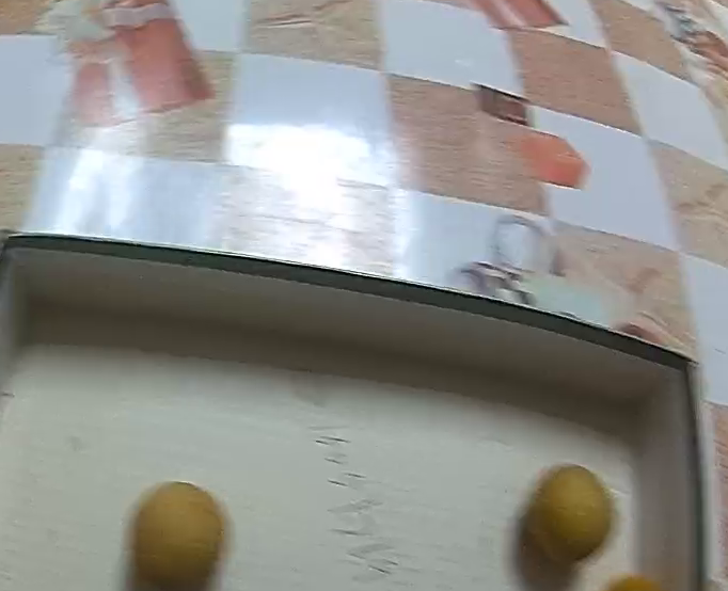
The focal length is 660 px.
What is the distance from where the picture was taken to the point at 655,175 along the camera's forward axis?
0.29 metres

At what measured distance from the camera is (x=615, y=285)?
0.24 metres

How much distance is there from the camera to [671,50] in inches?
13.98

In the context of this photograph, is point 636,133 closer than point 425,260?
No

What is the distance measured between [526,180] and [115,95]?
16.4 centimetres

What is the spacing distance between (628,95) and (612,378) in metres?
0.18

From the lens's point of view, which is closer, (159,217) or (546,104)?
(159,217)

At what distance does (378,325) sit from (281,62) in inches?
5.41

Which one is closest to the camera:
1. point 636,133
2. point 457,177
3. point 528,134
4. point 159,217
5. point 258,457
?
point 258,457

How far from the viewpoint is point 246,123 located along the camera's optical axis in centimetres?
24.5

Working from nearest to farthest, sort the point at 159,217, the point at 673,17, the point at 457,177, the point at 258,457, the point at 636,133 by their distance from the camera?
the point at 258,457 → the point at 159,217 → the point at 457,177 → the point at 636,133 → the point at 673,17

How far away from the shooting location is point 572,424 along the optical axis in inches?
8.11

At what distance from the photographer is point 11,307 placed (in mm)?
167

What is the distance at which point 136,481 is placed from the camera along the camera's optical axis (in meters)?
0.17

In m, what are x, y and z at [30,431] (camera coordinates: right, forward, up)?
(-0.093, 0.166, -0.037)

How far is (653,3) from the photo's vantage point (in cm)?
38.3

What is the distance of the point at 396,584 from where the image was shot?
16.7 cm

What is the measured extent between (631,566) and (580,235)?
0.409 feet

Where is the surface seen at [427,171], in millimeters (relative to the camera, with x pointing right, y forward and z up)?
(26, 252, 48)

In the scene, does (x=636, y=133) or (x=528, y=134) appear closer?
(x=528, y=134)

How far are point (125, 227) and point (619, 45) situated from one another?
11.35 inches

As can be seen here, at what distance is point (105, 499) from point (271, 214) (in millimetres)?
111

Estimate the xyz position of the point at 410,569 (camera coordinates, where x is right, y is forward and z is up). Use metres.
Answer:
(0.015, 0.170, -0.074)
